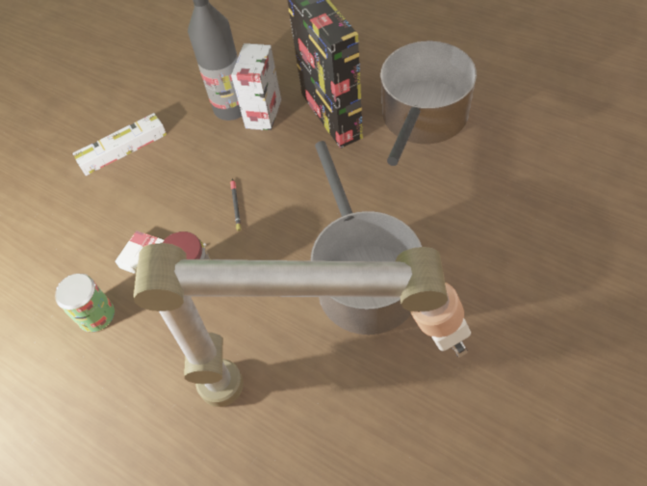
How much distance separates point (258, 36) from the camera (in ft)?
5.393

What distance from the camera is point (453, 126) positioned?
4.536 feet

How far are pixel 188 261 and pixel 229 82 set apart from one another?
70.8 cm

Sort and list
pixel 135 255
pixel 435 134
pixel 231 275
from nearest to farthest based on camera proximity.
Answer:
pixel 231 275 → pixel 135 255 → pixel 435 134

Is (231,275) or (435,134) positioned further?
(435,134)

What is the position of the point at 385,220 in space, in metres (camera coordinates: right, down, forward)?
(0.116, -0.042, 1.193)

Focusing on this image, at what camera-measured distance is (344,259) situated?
1.266 meters

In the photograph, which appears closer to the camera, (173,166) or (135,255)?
(135,255)

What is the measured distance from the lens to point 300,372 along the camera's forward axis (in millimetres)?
1154

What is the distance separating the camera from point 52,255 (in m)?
1.335

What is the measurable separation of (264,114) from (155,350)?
570 mm

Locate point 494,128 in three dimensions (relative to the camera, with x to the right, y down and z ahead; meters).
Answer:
(0.376, -0.251, 1.416)

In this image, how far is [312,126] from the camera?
1464 mm

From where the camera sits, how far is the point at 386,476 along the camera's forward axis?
3.437 ft

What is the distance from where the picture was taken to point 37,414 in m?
1.152

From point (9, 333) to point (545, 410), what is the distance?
101.1 centimetres

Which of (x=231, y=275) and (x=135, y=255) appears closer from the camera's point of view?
(x=231, y=275)

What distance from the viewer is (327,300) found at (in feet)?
3.691

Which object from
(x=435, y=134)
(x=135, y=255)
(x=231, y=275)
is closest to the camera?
(x=231, y=275)

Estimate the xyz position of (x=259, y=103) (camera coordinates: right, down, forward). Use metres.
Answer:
(-0.140, -0.305, 1.398)

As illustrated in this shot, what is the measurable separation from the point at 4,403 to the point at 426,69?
1123 millimetres

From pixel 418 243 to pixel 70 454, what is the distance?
2.346 feet

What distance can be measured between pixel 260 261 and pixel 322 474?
0.437 metres
